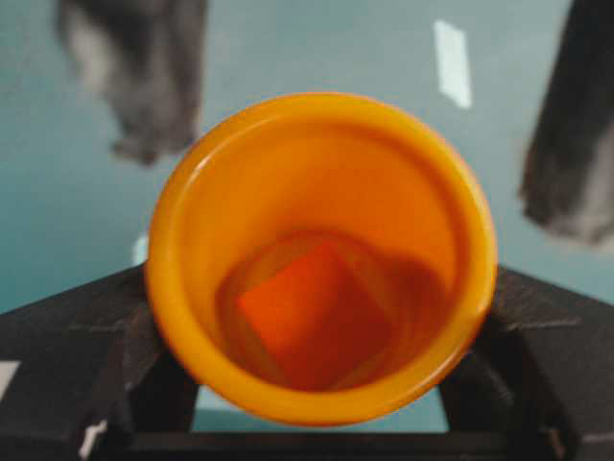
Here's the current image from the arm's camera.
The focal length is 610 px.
- Give the depth of the cup at x=321, y=254 relative to the camera. In millimetres, please. Answer in a sentence.
- It's roughly 131 mm from the lens.
- I need to know: is the spot at x=178, y=243 over 200 mm from the camera? Write 1 for yes and 0 for no.
- 0
- Compute the norm of the vector from the spot at x=589, y=44 to the spot at x=496, y=66. In millimetres, please. Tell me briefly.
- Approximately 45 mm.
- What distance is the spot at x=220, y=411 from the camera at in millimetres? Tell me briefly.
- About 200 mm from the camera.
